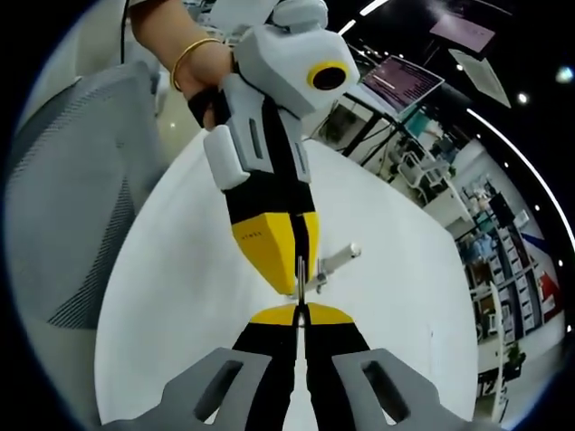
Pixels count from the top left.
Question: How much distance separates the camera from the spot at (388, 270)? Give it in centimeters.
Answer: about 33.7 centimeters

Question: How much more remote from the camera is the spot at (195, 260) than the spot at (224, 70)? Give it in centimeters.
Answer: about 10.1 centimeters

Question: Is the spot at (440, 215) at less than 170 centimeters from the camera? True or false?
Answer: false

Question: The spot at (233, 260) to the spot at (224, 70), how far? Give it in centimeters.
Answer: about 19.4 centimeters

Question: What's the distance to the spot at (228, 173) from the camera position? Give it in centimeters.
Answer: about 8.2 centimeters

